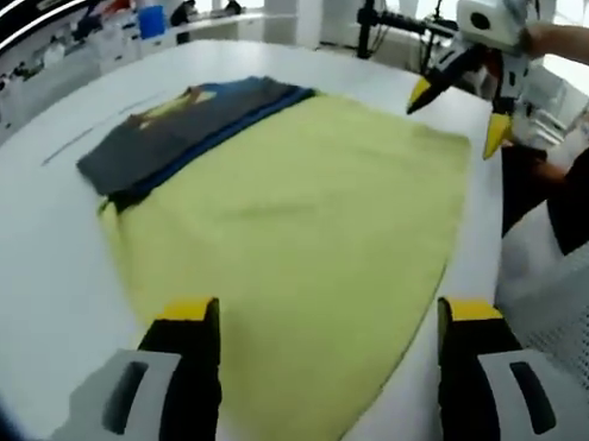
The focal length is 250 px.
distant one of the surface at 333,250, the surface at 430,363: the surface at 333,250
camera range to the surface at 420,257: 6.5 inches
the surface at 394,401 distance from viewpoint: 4.1 inches
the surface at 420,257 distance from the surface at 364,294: 2.1 inches
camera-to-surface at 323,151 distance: 9.9 inches
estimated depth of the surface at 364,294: 5.9 inches
